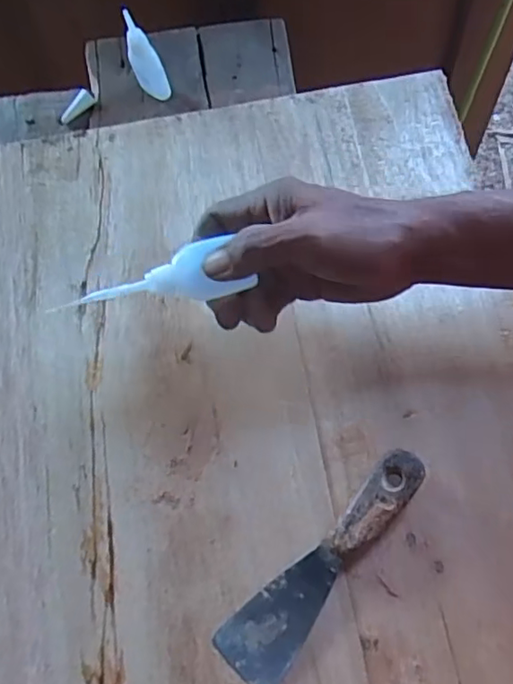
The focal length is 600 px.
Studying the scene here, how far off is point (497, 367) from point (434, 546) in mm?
128

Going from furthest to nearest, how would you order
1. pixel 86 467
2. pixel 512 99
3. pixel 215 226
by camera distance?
pixel 512 99
pixel 86 467
pixel 215 226

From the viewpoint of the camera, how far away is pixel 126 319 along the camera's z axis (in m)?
0.442

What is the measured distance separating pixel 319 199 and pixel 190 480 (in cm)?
20.1

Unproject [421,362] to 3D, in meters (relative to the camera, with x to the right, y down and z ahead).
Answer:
(0.116, 0.014, 0.413)

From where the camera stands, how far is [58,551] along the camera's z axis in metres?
0.396

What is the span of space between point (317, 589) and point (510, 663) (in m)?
0.122

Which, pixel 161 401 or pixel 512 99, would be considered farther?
pixel 512 99

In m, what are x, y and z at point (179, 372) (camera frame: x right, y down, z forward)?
(-0.054, 0.021, 0.428)

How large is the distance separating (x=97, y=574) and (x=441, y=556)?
8.62 inches

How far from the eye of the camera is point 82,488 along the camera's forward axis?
40.8cm

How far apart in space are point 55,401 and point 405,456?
0.242 m

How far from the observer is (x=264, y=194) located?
1.176ft

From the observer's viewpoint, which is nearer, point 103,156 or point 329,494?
point 329,494

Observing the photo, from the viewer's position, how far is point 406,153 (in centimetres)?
46.6

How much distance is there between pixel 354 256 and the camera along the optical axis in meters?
0.329

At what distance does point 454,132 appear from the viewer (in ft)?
1.541

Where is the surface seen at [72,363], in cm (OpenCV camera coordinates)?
(-13.1, 1.5, 43.5)

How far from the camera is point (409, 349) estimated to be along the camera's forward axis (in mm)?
415

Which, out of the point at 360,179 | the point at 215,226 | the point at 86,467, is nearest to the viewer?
the point at 215,226

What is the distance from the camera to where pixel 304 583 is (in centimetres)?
37.0

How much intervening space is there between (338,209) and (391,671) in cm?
27.5
